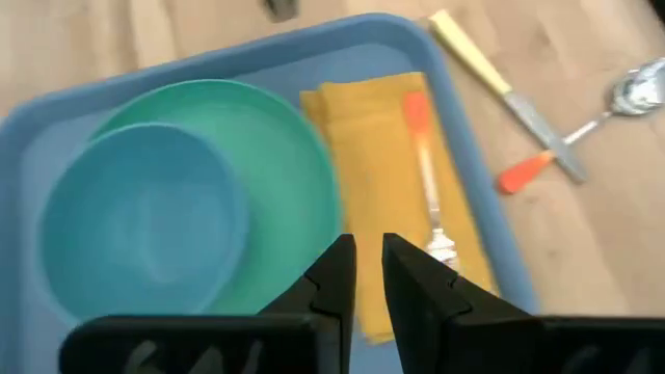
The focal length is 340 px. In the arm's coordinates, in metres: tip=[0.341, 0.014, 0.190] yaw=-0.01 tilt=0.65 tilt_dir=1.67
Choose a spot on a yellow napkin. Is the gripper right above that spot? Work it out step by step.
Yellow napkin: pixel (379, 197)
Spot straight below the gripper: (365, 271)
Gap right in the picture ~ 0.014 m
Gap up in the picture ~ 0.064 m
Picture right, in the arm's axes = (cos(yaw), sin(yaw)) = (cos(-0.01), sin(-0.01)) = (1.000, -0.010)
Picture up, in the arm's axes = (-sin(yaw), cos(yaw)) = (0.010, 1.000)
Move = gap right * picture right + gap up * picture up = 0.014 * (1.000, -0.010) + 0.064 * (0.010, 1.000) = (0.015, 0.064) m
Goal = tip + move = (0.341, 0.014) + (0.015, 0.064) = (0.356, 0.078) m
Distance to move = sqrt(0.015**2 + 0.064**2) = 0.066 m
Lined up (within 0.02 m)? 0.066 >= 0.02, so no
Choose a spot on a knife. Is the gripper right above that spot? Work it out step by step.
Knife: pixel (499, 84)
Spot straight below the gripper: (365, 271)
Gap right in the picture ~ 0.136 m
Gap up in the picture ~ 0.178 m
Picture right, in the arm's axes = (cos(yaw), sin(yaw)) = (cos(-0.01), sin(-0.01)) = (1.000, -0.010)
Picture up, in the arm's axes = (-sin(yaw), cos(yaw)) = (0.010, 1.000)
Move = gap right * picture right + gap up * picture up = 0.136 * (1.000, -0.010) + 0.178 * (0.010, 1.000) = (0.138, 0.177) m
Goal = tip + move = (0.341, 0.014) + (0.138, 0.177) = (0.479, 0.191) m
Distance to move = sqrt(0.138**2 + 0.177**2) = 0.224 m
Lined up (within 0.02 m)? 0.224 >= 0.02, so no
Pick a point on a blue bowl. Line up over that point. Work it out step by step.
Blue bowl: pixel (135, 217)
Spot straight below the gripper: (365, 271)
Gap right in the picture ~ -0.192 m
Gap up in the picture ~ 0.042 m
Picture right, in the arm's axes = (cos(yaw), sin(yaw)) = (cos(-0.01), sin(-0.01)) = (1.000, -0.010)
Picture up, in the arm's axes = (-sin(yaw), cos(yaw)) = (0.010, 1.000)
Move = gap right * picture right + gap up * picture up = -0.192 * (1.000, -0.010) + 0.042 * (0.010, 1.000) = (-0.192, 0.044) m
Goal = tip + move = (0.341, 0.014) + (-0.192, 0.044) = (0.149, 0.058) m
Distance to move = sqrt((-0.192)**2 + 0.044**2) = 0.197 m
Lined up before moving (within 0.02 m)? 0.197 >= 0.02, so no
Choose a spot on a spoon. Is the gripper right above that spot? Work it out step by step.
Spoon: pixel (582, 131)
Spot straight below the gripper: (365, 271)
Gap right in the picture ~ 0.206 m
Gap up in the picture ~ 0.126 m
Picture right, in the arm's axes = (cos(yaw), sin(yaw)) = (cos(-0.01), sin(-0.01)) = (1.000, -0.010)
Picture up, in the arm's axes = (-sin(yaw), cos(yaw)) = (0.010, 1.000)
Move = gap right * picture right + gap up * picture up = 0.206 * (1.000, -0.010) + 0.126 * (0.010, 1.000) = (0.207, 0.124) m
Goal = tip + move = (0.341, 0.014) + (0.207, 0.124) = (0.548, 0.138) m
Distance to move = sqrt(0.207**2 + 0.124**2) = 0.241 m
Lined up (within 0.02 m)? 0.241 >= 0.02, so no
